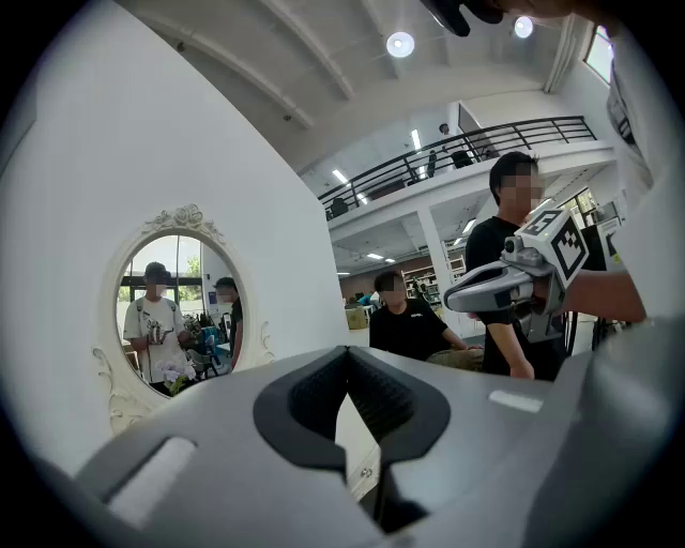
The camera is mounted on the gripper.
the spot at pixel (291,305) distance from viewpoint (m): 0.8
distance from camera to the spot at pixel (475,182) (m): 2.1
farthest of the spot at pixel (366,287) and the spot at pixel (386,383): spot at pixel (366,287)
camera proximity the spot at pixel (452,139) vs the spot at pixel (299,313): spot at pixel (299,313)
the spot at pixel (468,160) camera range (m): 2.3
